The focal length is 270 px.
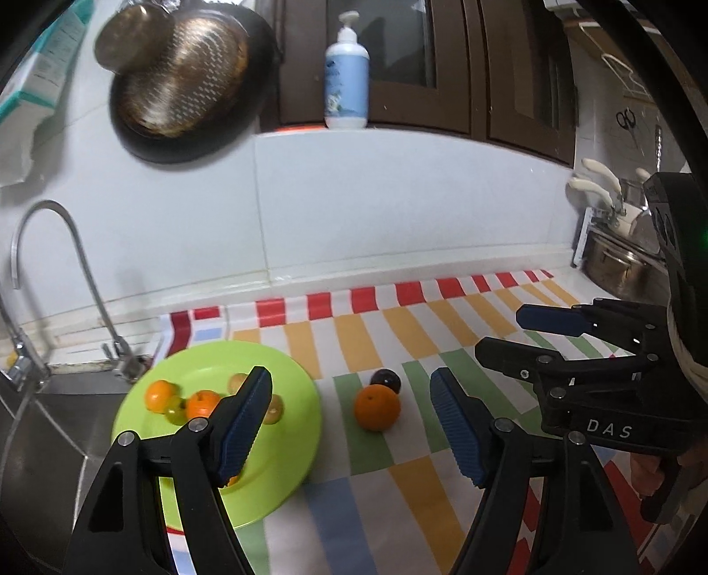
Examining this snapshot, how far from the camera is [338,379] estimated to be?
0.279 meters

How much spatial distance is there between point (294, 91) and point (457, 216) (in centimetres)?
32.3

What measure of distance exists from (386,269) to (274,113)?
0.964ft

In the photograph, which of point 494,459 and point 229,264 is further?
point 229,264

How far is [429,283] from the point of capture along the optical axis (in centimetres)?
42.8

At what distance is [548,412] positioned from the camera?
0.256 ft

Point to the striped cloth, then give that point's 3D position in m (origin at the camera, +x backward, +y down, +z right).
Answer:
(425, 486), at (-0.173, 0.147, 0.058)

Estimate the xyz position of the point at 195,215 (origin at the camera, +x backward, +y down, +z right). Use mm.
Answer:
(-303, -112, -203)

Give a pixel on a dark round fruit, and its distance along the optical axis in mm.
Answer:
(386,381), 247 mm

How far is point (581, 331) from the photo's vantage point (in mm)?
129

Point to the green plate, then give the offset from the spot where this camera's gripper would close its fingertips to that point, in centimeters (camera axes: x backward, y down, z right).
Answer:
(292, 442), offset (-6.9, 8.2, -4.8)

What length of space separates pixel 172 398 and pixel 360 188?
0.337 m

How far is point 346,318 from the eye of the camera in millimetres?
374

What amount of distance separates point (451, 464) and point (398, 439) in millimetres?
53

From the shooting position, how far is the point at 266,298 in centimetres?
37.4

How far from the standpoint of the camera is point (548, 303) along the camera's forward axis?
15.59 inches

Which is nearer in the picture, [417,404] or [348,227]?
[417,404]

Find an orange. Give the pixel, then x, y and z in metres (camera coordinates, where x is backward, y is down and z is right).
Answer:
[377,407], at (-0.213, 0.089, 0.022)

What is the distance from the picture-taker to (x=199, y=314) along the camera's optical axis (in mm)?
348

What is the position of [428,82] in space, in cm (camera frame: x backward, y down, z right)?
(-34.4, -37.8, 13.4)

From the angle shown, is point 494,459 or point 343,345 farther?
point 343,345
